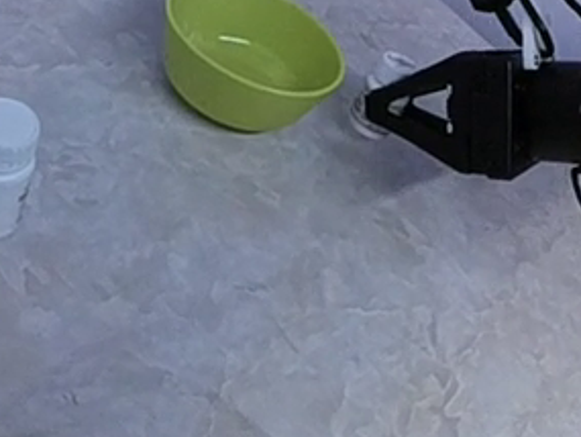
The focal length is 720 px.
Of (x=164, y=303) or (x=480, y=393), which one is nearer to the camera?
(x=164, y=303)

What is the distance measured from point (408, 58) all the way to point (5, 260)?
39.8 centimetres

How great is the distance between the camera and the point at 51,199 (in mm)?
330

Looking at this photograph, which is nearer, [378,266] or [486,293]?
[378,266]

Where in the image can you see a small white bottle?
[363, 121]

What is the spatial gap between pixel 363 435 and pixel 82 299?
5.51 inches

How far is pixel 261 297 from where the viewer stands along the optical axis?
34.8cm

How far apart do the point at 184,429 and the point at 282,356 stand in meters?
0.065

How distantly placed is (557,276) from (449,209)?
91 millimetres

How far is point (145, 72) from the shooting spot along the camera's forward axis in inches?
16.67

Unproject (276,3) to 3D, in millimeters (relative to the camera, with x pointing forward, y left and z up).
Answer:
(451, 8, 138)

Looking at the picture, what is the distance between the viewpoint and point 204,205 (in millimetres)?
372

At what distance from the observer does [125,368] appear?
0.949ft

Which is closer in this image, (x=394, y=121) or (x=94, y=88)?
(x=94, y=88)

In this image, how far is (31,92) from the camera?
37.0 cm

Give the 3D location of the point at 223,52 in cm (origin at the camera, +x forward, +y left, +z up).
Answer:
(45.0, 4.2, 10.6)

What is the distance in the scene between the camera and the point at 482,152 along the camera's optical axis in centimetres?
37.4

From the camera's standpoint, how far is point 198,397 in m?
0.295
